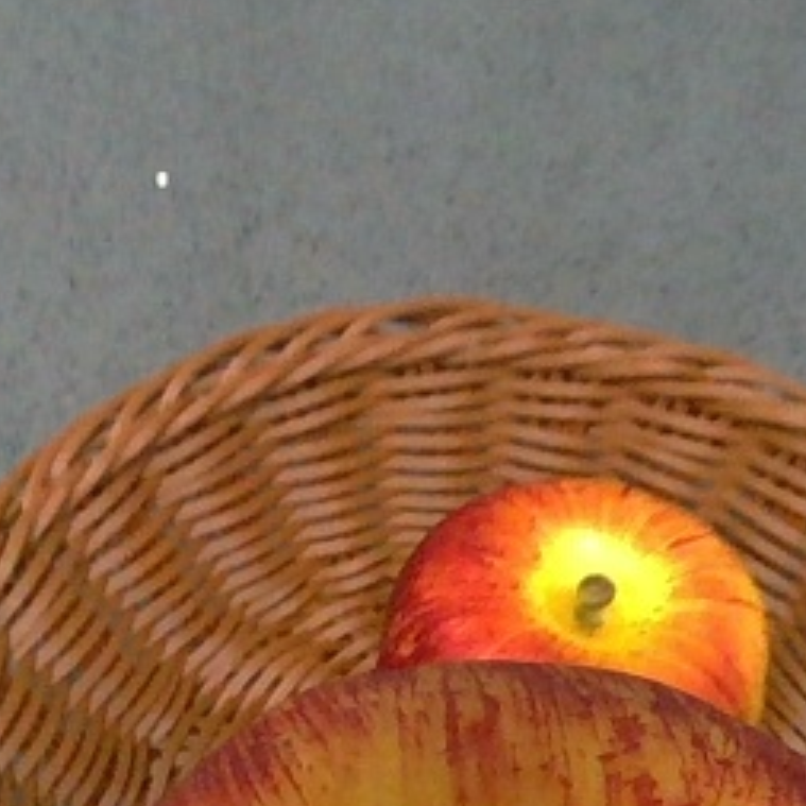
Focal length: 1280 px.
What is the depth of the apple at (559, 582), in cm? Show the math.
Physical span ≈ 6.3 cm
Opposite edges: (410, 561), (763, 611)
Span in the image = √((763 − 410)² + (611 − 561)²) = 357 px
Depth = focal length × physical span ÷ span in the image = 1280 × 6.3 ÷ 357 = 22.6 cm
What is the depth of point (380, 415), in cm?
27.4
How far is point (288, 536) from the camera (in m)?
0.282
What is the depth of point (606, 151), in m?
0.400
